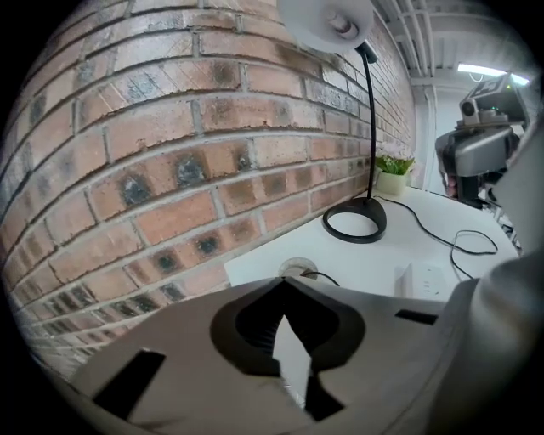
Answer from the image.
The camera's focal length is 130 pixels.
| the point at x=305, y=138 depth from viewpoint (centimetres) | 22.4 |
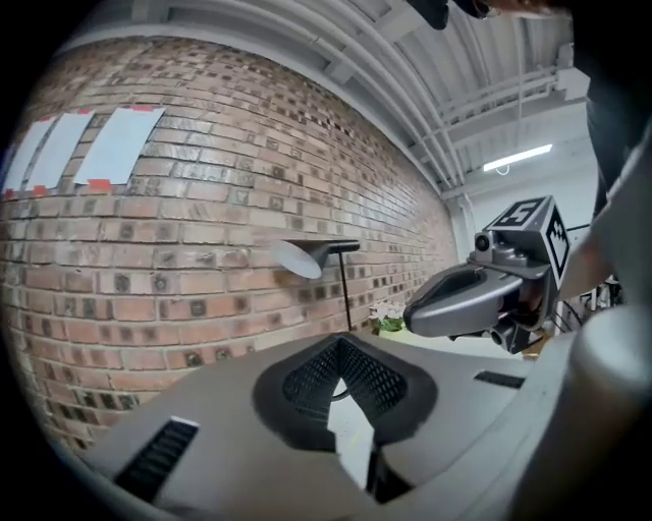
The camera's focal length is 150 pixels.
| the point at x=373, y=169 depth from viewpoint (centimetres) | 90.8 |
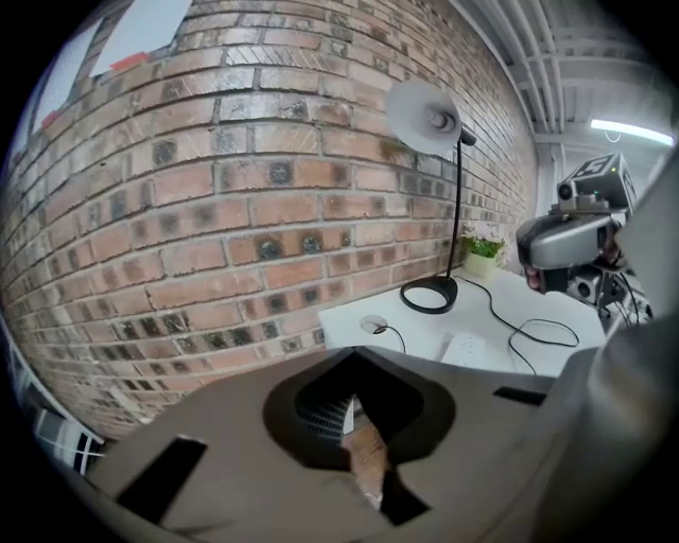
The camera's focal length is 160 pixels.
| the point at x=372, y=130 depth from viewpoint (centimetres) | 27.4 |
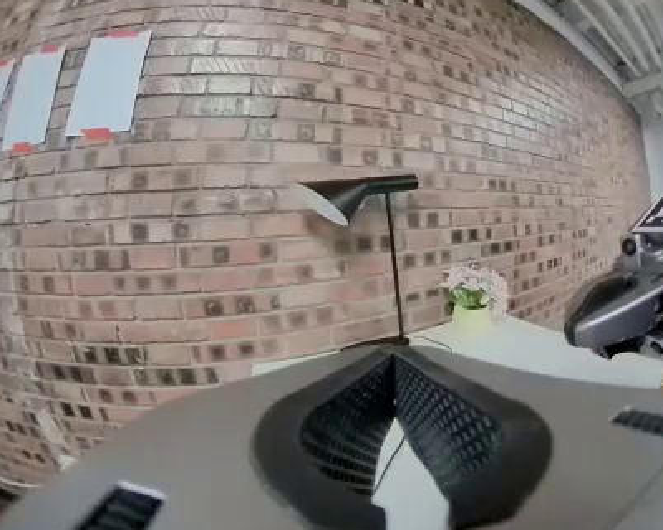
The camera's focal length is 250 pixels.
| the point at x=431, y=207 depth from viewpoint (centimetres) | 70.2 |
